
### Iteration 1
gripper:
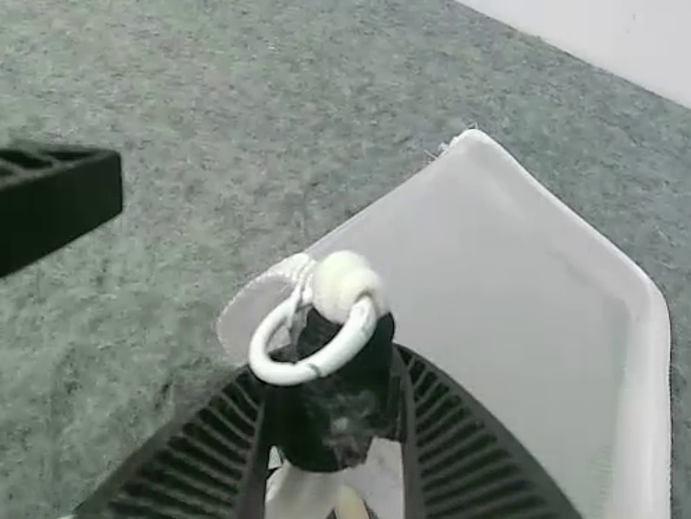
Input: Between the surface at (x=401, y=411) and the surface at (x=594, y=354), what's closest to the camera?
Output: the surface at (x=401, y=411)
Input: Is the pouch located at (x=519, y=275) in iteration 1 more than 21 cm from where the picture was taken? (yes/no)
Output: yes

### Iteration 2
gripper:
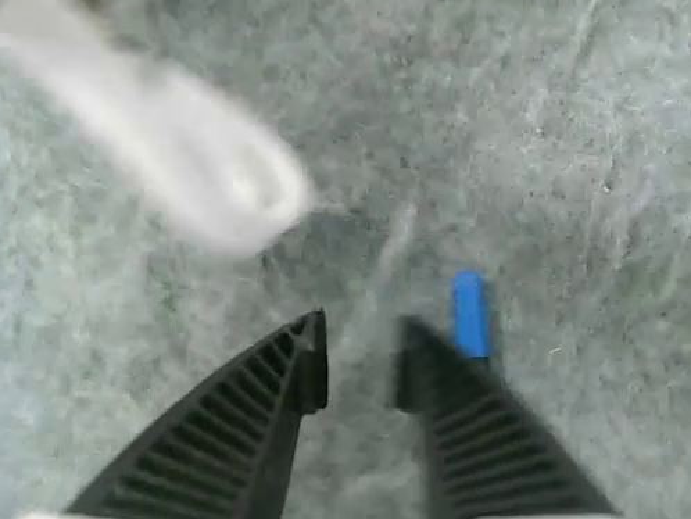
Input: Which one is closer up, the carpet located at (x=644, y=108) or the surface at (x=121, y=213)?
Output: the carpet located at (x=644, y=108)
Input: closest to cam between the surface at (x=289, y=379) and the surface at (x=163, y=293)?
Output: the surface at (x=289, y=379)
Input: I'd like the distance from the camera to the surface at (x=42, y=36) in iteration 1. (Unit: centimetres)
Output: 38.4 cm
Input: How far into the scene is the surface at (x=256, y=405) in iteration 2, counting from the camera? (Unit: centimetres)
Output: 10.8 cm
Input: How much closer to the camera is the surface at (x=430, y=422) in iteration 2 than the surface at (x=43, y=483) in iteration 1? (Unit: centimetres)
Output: 13.1 cm
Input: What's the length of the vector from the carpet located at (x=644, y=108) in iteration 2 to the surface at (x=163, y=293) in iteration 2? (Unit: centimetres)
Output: 17.2 cm
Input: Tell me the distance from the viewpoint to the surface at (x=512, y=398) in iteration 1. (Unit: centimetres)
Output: 24.2 cm
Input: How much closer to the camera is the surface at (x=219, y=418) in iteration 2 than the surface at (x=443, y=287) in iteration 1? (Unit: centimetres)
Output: 17.3 cm
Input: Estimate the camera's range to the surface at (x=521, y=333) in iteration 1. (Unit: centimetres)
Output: 26.6 cm
